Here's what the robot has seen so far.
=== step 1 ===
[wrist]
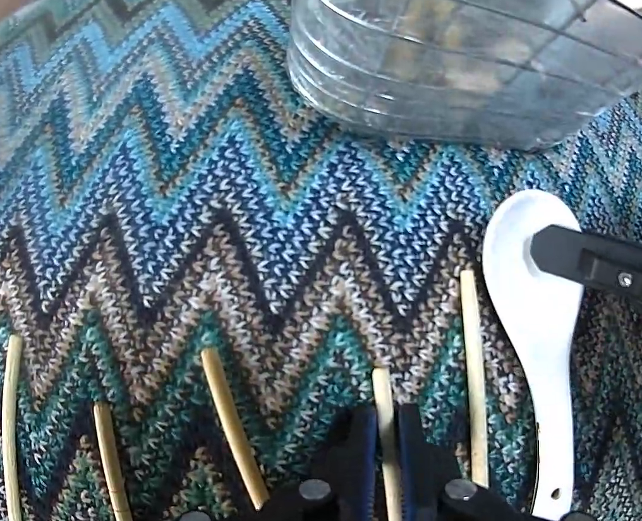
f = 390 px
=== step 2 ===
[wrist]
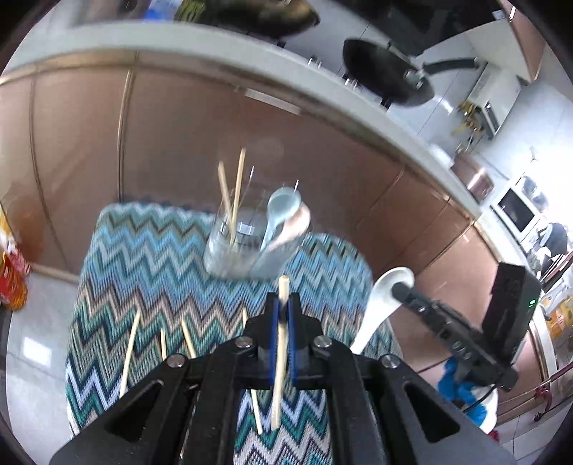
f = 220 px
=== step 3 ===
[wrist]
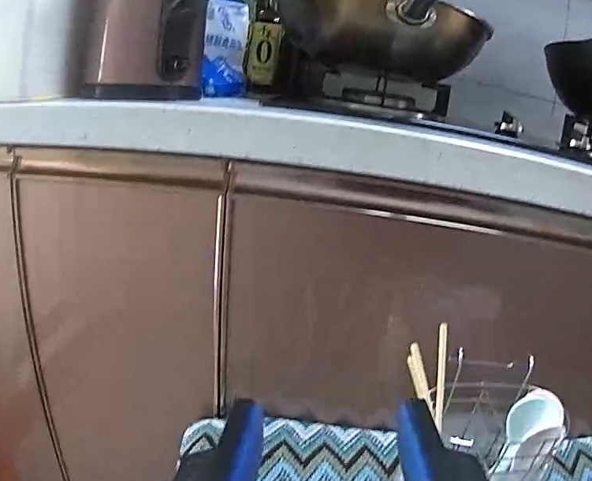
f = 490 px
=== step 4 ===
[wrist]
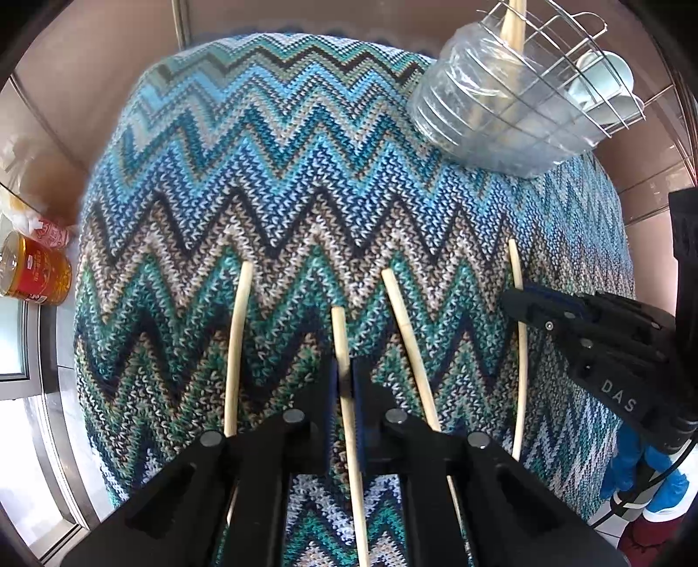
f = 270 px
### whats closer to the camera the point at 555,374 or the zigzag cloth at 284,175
The zigzag cloth at 284,175, I think.

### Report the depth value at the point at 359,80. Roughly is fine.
The point at 359,80 sits about 0.15 m away.

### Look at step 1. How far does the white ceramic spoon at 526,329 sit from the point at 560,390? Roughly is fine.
Close to 0.03 m.

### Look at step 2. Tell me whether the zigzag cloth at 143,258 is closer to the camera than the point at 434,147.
Yes

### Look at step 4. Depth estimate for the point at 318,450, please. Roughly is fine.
Looks like 0.07 m.

